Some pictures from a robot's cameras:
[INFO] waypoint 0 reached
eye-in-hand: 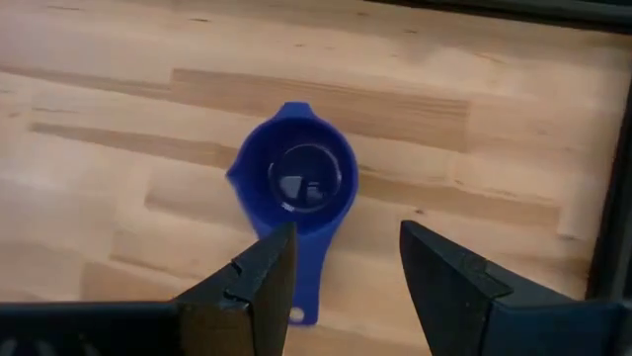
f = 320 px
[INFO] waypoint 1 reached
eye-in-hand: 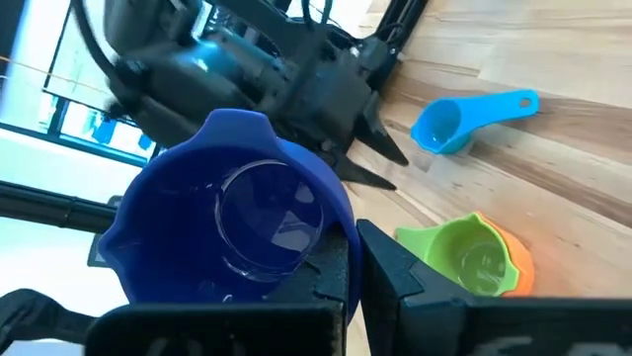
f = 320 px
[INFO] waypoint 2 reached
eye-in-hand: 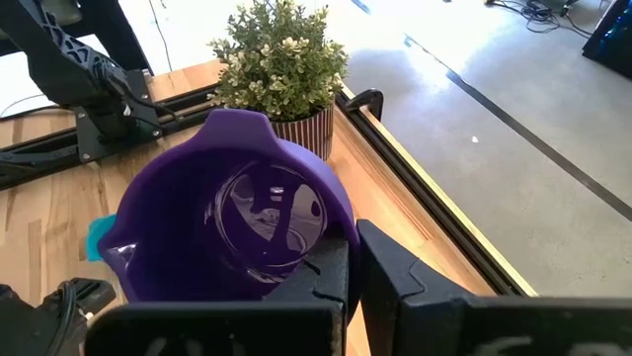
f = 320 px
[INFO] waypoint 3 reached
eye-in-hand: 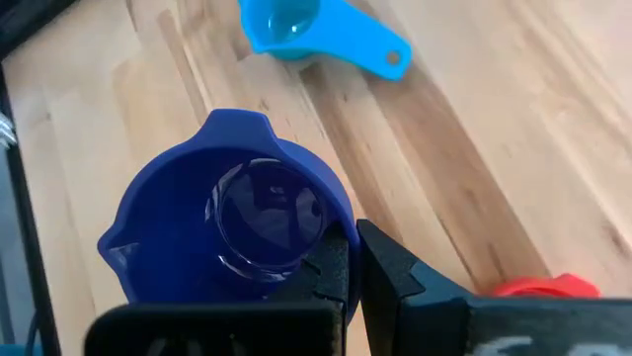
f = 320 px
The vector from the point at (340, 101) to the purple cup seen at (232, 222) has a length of 150 millimeters.
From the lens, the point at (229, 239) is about 134 millimeters away.
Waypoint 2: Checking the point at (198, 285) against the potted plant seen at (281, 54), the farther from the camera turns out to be the potted plant seen at (281, 54).
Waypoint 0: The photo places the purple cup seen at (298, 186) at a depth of 238 millimeters.
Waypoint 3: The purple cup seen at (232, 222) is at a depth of 134 millimeters.
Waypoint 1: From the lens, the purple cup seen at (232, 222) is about 136 millimeters away.
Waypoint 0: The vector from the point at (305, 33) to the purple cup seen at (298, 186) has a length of 114 millimeters.
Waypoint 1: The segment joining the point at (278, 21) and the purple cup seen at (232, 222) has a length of 395 millimeters.
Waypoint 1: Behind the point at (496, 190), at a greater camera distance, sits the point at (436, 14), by 157 millimeters.
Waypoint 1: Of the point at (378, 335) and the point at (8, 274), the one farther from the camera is the point at (8, 274).
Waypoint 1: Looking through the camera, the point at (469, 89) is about 403 millimeters away.
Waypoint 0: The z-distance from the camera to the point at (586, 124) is 218 millimeters.
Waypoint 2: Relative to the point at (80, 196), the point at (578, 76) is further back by 1685 millimeters.
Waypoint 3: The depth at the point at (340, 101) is 250 millimeters.
